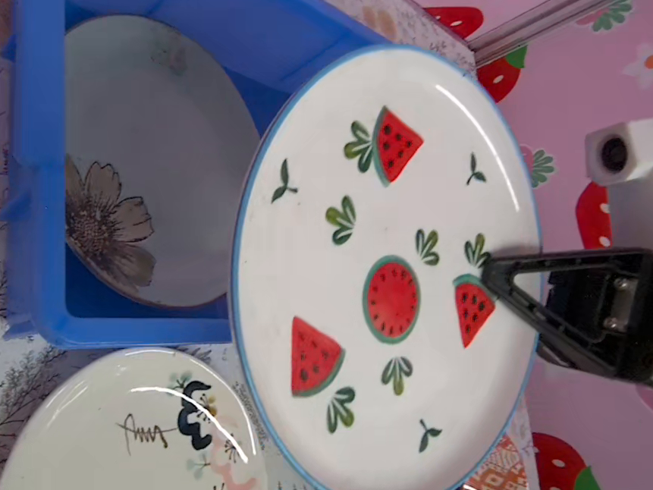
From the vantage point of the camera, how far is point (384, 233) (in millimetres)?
266

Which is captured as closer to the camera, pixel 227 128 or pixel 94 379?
pixel 94 379

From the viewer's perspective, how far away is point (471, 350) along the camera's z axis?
0.308 meters

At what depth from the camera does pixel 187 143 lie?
1.221 ft

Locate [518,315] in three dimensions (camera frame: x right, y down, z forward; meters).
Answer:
(0.103, 0.039, 0.322)

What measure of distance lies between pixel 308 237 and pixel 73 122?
0.179 metres

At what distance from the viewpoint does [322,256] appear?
0.238m

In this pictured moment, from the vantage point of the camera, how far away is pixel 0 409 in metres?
0.252

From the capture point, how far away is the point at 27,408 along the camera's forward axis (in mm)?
264

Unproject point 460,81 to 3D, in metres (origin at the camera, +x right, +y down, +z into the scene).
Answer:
(0.063, -0.076, 0.284)

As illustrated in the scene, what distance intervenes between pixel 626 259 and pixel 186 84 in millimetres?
298

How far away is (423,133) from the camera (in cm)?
28.2

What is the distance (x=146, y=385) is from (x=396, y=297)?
168mm

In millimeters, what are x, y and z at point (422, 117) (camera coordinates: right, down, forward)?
(44, -59, 280)

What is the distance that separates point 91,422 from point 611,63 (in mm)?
862

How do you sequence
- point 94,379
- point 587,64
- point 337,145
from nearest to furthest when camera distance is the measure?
1. point 337,145
2. point 94,379
3. point 587,64

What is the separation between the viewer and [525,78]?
36.97 inches

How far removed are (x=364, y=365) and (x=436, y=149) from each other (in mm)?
113

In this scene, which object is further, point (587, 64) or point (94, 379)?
point (587, 64)

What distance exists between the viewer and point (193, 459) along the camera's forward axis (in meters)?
0.338

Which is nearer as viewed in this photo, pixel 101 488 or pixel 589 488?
pixel 101 488

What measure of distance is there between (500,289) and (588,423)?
2.027 feet

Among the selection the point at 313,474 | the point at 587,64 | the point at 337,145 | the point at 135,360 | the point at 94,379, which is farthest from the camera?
the point at 587,64
